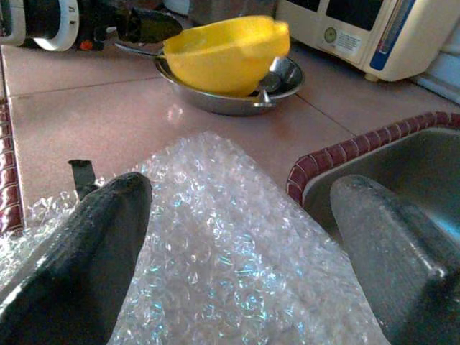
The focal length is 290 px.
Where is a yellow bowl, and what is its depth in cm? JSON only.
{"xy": [223, 57], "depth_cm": 24.9}
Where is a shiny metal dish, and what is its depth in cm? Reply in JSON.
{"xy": [283, 82], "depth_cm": 33.0}
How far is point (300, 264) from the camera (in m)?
0.13
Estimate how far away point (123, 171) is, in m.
0.21
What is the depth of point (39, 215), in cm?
17.6
